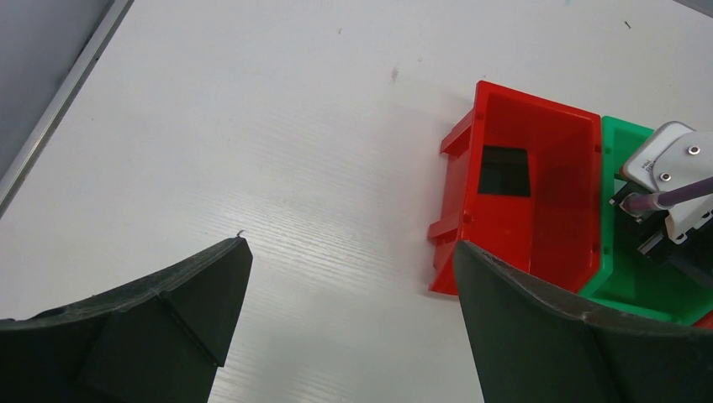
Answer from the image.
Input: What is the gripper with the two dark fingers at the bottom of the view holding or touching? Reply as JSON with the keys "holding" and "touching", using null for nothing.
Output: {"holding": null, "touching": null}
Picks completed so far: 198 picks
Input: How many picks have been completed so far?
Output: 198 picks
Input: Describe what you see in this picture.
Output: A red bin and a green bin stand side by side on a pale surface, with some metal and black machinery over the green one and two dark gripper fingers at the bottom.
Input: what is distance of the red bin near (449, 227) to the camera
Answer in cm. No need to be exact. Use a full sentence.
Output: The distance between the camera and the red bin near (449, 227) comes out to 30 cm.
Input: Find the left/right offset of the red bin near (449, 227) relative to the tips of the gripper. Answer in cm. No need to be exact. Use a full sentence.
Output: Centering the tool tip on the red bin near (449, 227) calls for a sideways translation of 8 cm to the right.
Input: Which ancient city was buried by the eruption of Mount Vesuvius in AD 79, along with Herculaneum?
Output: Pompeii
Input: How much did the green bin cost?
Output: The photo can't tell me what the green bin cost.
